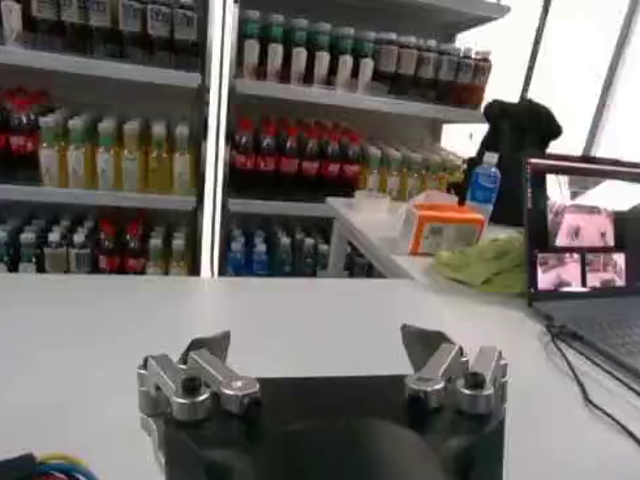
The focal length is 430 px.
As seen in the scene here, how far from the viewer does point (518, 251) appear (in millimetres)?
751

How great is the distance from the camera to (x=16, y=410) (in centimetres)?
33.9

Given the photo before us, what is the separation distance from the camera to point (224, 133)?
3.830ft

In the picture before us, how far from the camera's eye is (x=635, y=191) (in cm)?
79.5

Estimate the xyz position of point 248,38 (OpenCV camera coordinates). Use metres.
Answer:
(-0.209, -0.583, 1.253)

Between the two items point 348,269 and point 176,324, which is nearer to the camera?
point 176,324

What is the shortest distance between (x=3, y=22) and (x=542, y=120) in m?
1.539

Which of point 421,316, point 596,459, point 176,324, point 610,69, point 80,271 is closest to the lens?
point 596,459

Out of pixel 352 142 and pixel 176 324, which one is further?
pixel 352 142

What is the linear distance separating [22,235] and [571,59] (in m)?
2.504

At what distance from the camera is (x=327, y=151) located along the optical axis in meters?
1.401

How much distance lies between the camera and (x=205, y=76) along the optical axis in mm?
1132

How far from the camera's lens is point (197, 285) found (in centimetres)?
60.1

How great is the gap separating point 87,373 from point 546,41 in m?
2.401

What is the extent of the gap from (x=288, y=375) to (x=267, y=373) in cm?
2.1

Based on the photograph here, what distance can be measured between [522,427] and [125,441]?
35.8 centimetres

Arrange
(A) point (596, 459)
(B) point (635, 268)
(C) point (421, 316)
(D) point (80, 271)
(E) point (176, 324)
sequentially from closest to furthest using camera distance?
1. (A) point (596, 459)
2. (E) point (176, 324)
3. (C) point (421, 316)
4. (B) point (635, 268)
5. (D) point (80, 271)

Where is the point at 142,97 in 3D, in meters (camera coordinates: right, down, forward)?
(-0.626, -0.502, 1.507)

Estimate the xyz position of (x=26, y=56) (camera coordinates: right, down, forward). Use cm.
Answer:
(-76.3, -47.5, 109.9)

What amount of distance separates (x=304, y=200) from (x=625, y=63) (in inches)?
78.20

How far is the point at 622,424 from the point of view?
43.4 centimetres

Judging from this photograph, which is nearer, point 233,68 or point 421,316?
point 421,316

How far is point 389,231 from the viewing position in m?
1.007
